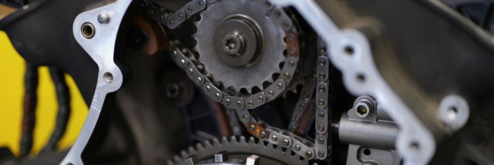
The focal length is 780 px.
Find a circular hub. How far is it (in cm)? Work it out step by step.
Pixel: (238, 40)
Opposite edges: (237, 66), (239, 14)
Span in pixels = sqrt((239 - 237)^2 + (66 - 14)^2) = 52 px
True span ≈ 3.3 cm
Depth = focal length * true span / span in pixels = 780 * 3.3 / 52 = 49.5 cm
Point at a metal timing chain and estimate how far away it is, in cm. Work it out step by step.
Pixel: (322, 103)
Opposite edges: (321, 38), (323, 158)
Span in pixels = sqrt((323 - 321)^2 + (158 - 38)^2) = 120 px
True span ≈ 7.9 cm
Depth = focal length * true span / span in pixels = 780 * 7.9 / 120 = 51.4 cm
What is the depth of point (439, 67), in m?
0.440
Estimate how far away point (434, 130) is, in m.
0.422
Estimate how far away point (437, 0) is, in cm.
44.5
